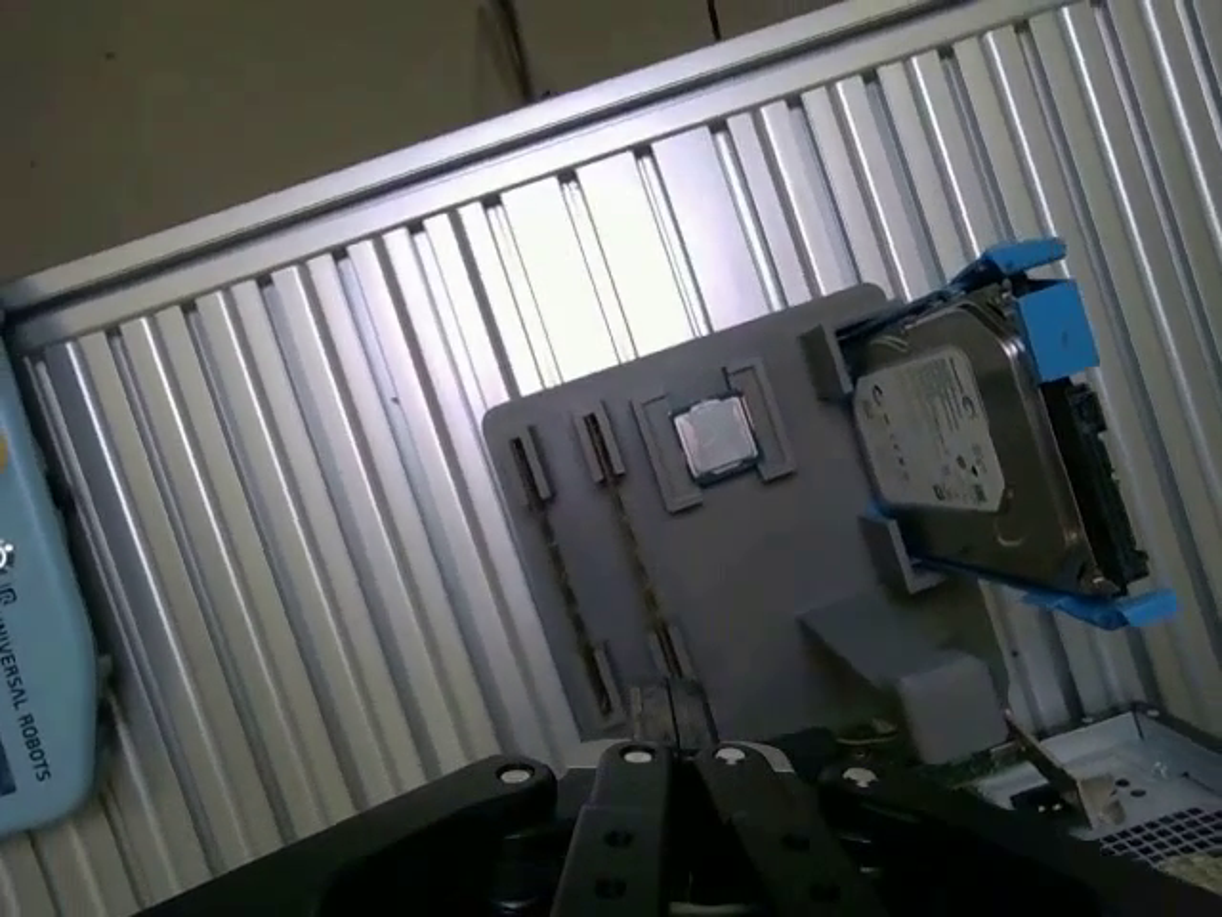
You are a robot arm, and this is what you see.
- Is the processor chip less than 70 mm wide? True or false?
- True.
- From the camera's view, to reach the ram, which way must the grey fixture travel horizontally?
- Left.
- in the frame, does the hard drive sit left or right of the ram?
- Right.
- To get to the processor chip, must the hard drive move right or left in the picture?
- Left.
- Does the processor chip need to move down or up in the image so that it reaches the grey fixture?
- Down.
